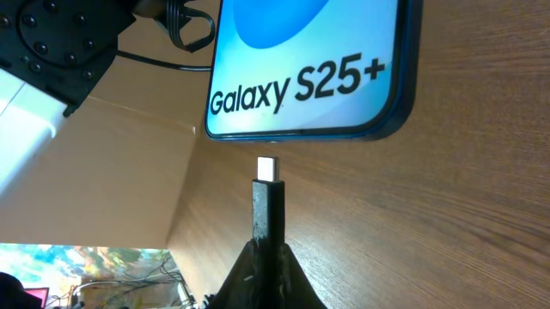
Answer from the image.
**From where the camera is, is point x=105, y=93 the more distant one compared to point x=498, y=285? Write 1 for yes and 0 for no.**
1

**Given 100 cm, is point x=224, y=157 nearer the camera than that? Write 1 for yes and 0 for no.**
1

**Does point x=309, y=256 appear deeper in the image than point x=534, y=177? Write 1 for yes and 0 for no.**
1

